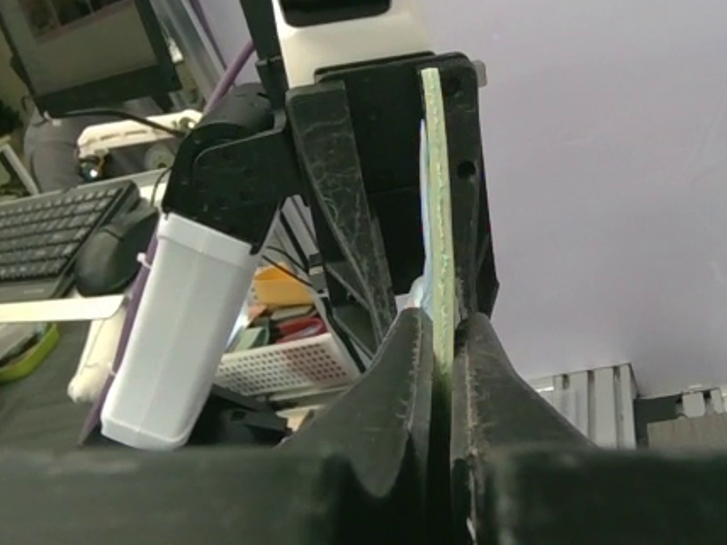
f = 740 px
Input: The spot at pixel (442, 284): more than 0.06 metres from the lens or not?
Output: Yep
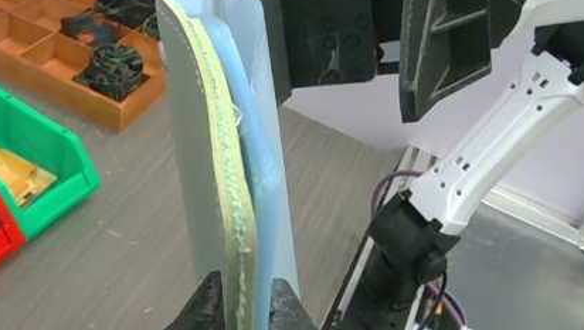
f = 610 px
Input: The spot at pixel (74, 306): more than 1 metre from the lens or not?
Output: Nope
